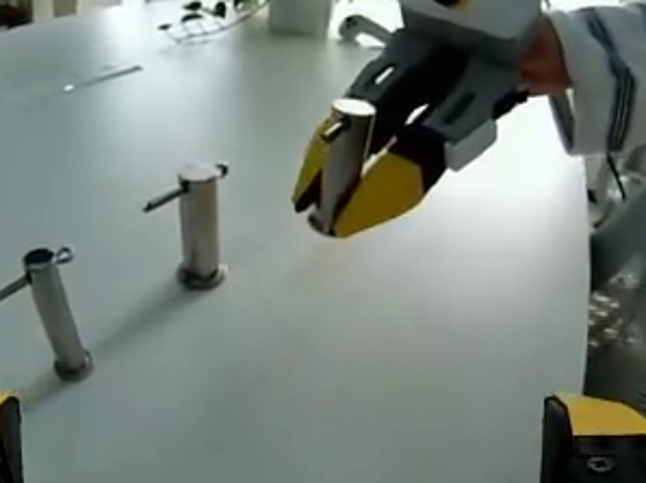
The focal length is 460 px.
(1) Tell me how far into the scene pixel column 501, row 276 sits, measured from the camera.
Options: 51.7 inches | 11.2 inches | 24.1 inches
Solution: 11.2 inches
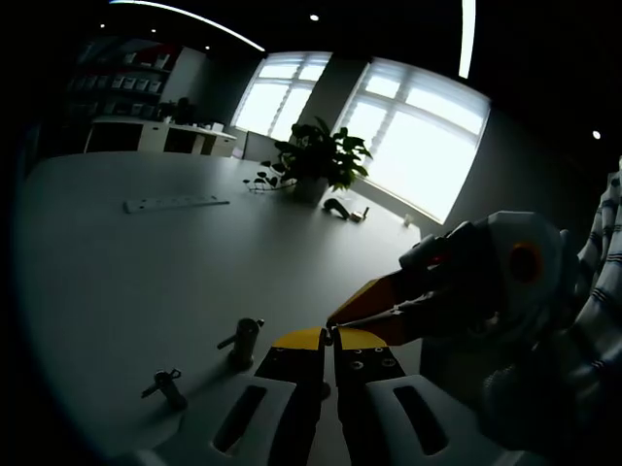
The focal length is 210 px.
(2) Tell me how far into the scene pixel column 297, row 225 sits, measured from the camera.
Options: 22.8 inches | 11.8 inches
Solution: 22.8 inches
